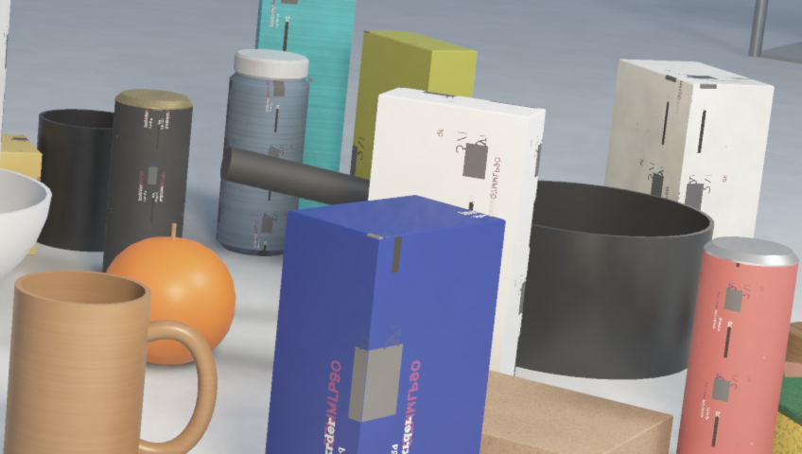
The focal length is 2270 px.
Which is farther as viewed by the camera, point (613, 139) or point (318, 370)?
point (613, 139)

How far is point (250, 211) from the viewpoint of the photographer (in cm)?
168.2

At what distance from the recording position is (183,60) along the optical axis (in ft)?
8.543

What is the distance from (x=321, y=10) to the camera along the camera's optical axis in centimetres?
172.5

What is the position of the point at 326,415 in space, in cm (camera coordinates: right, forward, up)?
(-3.6, 109.5, -9.1)

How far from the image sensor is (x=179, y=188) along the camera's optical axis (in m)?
1.547

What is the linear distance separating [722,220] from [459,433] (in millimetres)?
510

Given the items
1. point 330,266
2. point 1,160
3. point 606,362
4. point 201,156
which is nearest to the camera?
point 330,266

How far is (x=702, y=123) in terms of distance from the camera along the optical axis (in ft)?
5.156

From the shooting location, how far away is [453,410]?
113.3cm

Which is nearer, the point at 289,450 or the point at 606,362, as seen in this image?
the point at 289,450

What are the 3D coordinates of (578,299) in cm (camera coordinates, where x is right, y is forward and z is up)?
(11.3, 144.5, -4.6)

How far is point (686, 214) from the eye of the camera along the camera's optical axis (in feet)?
5.111

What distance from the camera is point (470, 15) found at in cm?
330.3

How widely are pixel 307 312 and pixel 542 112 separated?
0.984 feet

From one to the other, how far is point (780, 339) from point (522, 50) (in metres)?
1.758

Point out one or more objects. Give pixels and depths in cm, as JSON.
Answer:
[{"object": "pot", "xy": [571, 275], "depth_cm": 144.2}, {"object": "jar", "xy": [268, 130], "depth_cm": 166.9}]

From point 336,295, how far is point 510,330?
291mm
